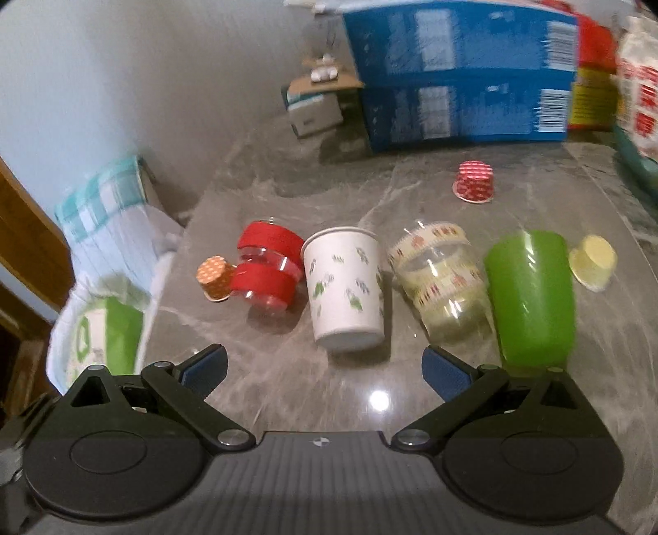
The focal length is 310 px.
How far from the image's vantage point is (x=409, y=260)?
217mm

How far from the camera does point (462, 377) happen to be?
0.093m

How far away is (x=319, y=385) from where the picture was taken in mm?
238

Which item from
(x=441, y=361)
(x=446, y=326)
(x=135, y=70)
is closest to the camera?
(x=441, y=361)

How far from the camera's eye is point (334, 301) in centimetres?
21.4

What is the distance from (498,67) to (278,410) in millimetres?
447

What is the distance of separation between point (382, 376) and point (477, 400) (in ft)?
0.544

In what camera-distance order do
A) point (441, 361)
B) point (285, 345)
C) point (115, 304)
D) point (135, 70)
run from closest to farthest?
point (441, 361) → point (285, 345) → point (135, 70) → point (115, 304)

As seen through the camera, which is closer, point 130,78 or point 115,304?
point 130,78

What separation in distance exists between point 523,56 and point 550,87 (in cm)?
6.4

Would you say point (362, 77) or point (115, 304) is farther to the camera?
point (115, 304)

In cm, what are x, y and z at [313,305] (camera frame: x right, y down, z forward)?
(-0.9, 2.2, 22.8)

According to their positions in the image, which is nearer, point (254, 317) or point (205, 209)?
point (254, 317)

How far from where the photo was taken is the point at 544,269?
16.8cm

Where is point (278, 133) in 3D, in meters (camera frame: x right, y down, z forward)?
(-0.092, -0.276, 0.545)

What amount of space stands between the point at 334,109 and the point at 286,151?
10.9 centimetres

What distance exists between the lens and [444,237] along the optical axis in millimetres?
206

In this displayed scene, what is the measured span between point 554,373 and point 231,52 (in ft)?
2.228

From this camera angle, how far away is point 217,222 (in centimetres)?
41.6

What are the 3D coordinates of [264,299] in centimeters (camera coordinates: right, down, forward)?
(-5.3, 2.1, 26.0)

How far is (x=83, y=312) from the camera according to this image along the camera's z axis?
2.392ft

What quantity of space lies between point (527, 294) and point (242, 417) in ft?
0.792

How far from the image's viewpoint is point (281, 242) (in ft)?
0.855
